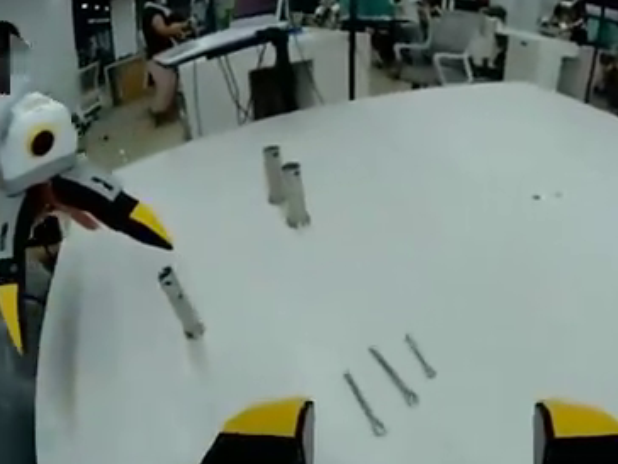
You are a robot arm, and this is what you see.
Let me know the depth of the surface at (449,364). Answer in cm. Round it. 22
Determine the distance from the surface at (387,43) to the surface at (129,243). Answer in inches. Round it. 139
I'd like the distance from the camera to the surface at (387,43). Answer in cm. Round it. 322
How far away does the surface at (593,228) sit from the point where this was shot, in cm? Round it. 31
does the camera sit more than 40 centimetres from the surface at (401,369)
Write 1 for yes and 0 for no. 0
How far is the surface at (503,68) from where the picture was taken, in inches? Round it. 110
